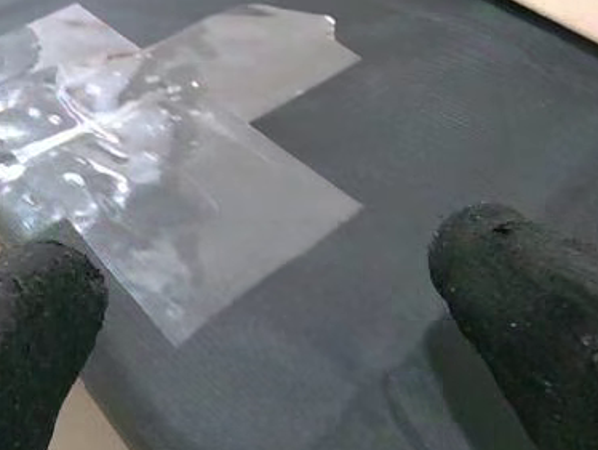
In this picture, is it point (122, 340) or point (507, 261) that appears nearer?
point (507, 261)

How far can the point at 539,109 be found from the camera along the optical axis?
6.76 inches

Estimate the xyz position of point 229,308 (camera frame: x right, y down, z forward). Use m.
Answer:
(-0.014, 0.017, 0.131)

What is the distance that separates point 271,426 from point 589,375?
2.41 inches

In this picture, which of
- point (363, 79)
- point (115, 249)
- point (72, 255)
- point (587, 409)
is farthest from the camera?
point (363, 79)

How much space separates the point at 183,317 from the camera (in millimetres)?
132

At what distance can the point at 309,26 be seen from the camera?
0.662 feet

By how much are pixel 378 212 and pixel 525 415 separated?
0.071 meters

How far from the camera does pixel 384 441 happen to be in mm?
114

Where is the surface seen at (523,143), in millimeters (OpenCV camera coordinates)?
(55, -20, 163)

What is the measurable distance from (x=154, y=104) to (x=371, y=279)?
8.3 centimetres

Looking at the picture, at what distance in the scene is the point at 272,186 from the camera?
155 mm

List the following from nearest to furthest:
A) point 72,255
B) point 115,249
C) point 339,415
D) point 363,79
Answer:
point 72,255
point 339,415
point 115,249
point 363,79

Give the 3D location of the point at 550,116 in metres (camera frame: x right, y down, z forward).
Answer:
(0.064, -0.028, 0.170)

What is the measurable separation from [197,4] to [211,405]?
0.146 m

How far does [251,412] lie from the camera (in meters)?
0.118

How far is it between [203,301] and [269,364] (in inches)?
0.78

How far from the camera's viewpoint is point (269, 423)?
0.382 feet

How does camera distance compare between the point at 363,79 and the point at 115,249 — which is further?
the point at 363,79

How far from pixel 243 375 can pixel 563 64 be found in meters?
0.126

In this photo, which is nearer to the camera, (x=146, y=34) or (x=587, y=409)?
(x=587, y=409)

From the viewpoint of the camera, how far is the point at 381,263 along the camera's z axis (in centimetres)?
13.9

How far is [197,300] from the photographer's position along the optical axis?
0.438ft
